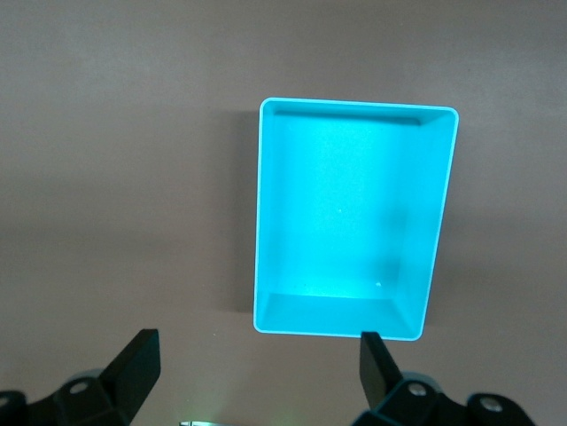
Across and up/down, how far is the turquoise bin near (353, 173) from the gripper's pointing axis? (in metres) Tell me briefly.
Go 0.119 metres to the right and 0.080 metres up.

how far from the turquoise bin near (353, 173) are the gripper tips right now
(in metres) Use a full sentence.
The distance from the fingertips to the turquoise bin near (353, 173) is 0.404 metres.

